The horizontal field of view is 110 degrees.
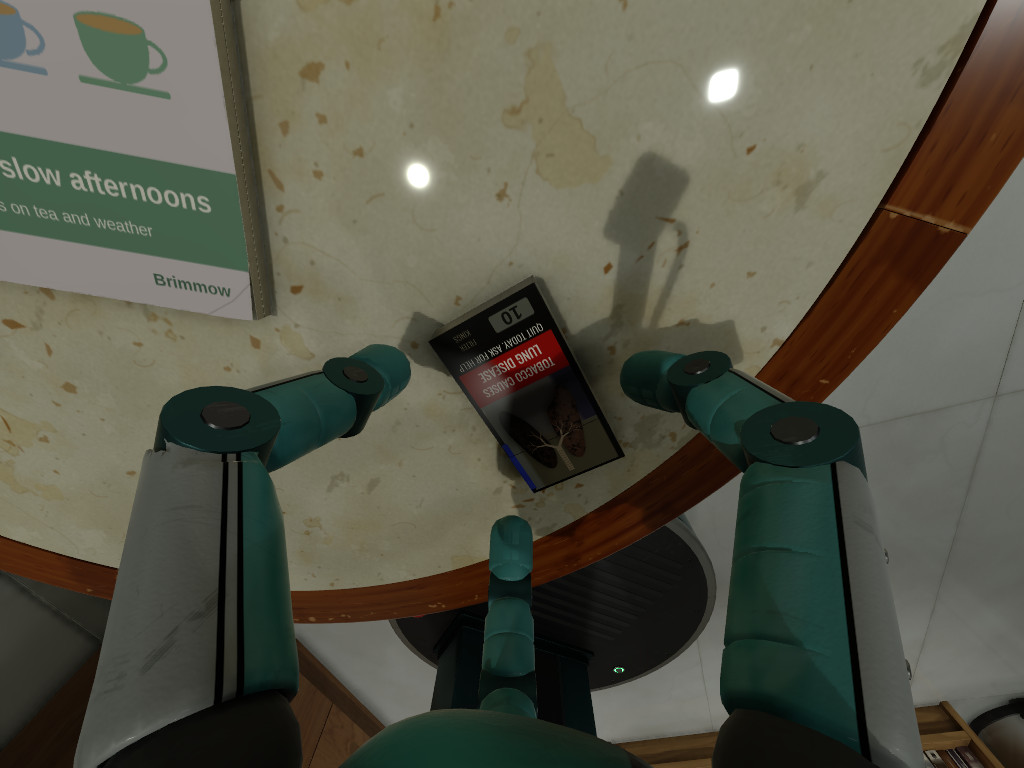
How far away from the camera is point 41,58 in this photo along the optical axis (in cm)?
10.7

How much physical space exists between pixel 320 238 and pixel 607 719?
66.52 inches

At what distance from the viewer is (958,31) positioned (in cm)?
10.8

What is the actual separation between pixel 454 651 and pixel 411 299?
24.10 inches

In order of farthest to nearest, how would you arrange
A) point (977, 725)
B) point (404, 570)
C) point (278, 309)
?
point (977, 725)
point (404, 570)
point (278, 309)

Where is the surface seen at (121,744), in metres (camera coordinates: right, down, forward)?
(-0.039, 0.036, 0.036)

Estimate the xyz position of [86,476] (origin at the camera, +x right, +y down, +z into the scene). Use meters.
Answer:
(-0.226, 0.049, 0.192)

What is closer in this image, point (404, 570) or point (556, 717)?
point (404, 570)

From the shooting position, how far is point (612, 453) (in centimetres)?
16.1

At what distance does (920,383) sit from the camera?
661mm

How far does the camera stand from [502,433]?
0.157 m

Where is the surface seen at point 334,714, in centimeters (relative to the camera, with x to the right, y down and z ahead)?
(-52.8, 98.3, 107.5)

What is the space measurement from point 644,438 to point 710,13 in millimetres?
152

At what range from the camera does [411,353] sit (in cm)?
15.7

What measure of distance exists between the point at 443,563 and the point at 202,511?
187 millimetres

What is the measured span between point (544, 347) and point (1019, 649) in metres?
1.840

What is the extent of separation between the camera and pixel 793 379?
0.523ft

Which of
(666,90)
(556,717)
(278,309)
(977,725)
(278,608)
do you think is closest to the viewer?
(278,608)

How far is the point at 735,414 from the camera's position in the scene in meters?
0.081

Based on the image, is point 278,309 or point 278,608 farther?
point 278,309

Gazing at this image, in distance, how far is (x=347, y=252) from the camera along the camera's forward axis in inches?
5.47

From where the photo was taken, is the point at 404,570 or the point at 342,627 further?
the point at 342,627

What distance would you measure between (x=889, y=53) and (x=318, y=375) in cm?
19.3
